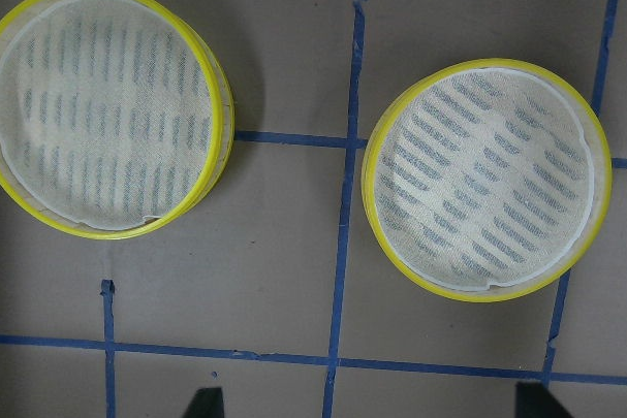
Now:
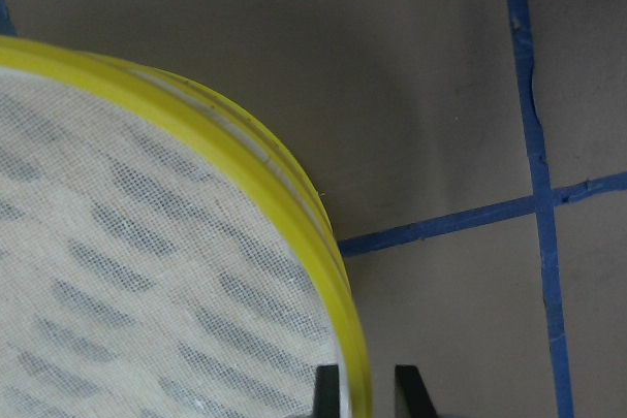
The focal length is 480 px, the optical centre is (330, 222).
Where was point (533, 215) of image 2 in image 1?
[343, 148]
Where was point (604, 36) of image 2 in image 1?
[399, 65]
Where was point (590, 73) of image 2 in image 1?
[388, 82]
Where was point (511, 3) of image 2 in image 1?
[354, 34]
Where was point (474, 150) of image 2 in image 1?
[319, 103]
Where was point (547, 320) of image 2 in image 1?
[339, 212]
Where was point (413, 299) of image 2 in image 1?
[269, 175]
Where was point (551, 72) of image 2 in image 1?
[367, 75]
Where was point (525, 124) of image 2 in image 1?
[349, 98]
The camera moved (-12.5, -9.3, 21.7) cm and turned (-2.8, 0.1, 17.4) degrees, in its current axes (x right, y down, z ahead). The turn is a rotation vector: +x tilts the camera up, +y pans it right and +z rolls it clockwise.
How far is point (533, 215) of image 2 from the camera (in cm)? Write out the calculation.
Same point in image 1: (343, 148)
Lens distortion: small
Corrected for the turn = (343, 148) rotated by (2.8, -0.1, -17.4) degrees = (316, 124)
Parallax in x = 316 - 533 = -217 px
Pixels from centre = 316 - 330 = -14 px
Depth = (focal length * move right - pixels from centre * move ahead) / parallax = (480 * (-12.5) - (-14) * 21.7) / (-217) = (-6000 - (-303.8)) / (-217) = -5696.2 / (-217) = 26.2 cm
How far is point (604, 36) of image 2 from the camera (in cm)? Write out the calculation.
Same point in image 1: (399, 65)
Lens distortion: small
Corrected for the turn = (399, 65) rotated by (2.8, -0.1, -17.4) degrees = (345, 25)
Parallax in x = 345 - 604 = -259 px
Pixels from centre = 345 - 330 = 15 px
Depth = (focal length * move right - pixels from centre * move ahead) / parallax = (480 * (-12.5) - 15 * 21.7) / (-259) = (-6000 - 325.5) / (-259) = -6325.5 / (-259) = 24.4 cm
